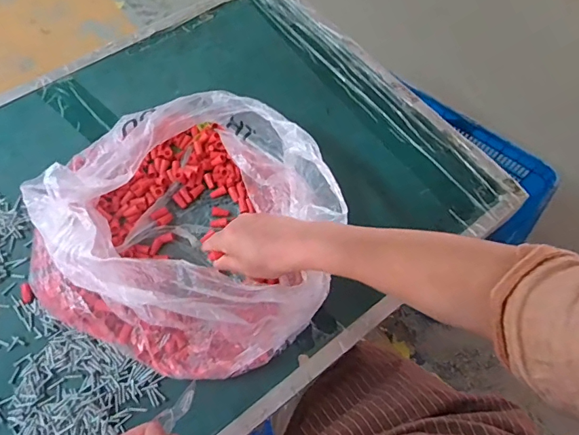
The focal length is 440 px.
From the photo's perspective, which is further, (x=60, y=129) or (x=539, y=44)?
(x=539, y=44)

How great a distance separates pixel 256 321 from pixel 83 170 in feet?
1.01

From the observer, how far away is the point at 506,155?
1.26 metres

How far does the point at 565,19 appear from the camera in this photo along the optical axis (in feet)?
4.46

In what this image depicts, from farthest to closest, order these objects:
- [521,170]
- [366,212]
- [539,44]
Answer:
[539,44] > [521,170] > [366,212]

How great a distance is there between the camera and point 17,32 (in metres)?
1.75

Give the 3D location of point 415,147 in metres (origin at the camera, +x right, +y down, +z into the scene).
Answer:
(0.189, -0.105, 0.681)

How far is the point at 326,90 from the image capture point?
0.72 m

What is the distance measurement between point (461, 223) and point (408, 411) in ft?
0.87

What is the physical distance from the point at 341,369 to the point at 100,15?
1797 millimetres

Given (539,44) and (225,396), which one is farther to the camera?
(539,44)

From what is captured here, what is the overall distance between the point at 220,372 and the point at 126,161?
0.911 ft

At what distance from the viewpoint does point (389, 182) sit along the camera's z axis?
653 millimetres

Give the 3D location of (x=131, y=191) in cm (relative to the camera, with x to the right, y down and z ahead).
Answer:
(-21.7, -3.6, 58.8)

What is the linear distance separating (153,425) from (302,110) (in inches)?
19.45

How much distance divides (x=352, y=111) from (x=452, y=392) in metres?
0.42

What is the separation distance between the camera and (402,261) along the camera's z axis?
0.43 m

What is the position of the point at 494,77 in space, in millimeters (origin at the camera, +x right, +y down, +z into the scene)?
(726, -497, 1622)

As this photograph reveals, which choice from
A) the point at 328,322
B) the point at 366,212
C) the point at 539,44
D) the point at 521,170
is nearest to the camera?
the point at 328,322

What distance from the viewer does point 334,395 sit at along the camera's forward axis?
56.2 centimetres

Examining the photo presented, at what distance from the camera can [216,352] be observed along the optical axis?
495 millimetres

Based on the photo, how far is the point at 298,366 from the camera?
1.708ft

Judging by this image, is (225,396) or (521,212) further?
(521,212)
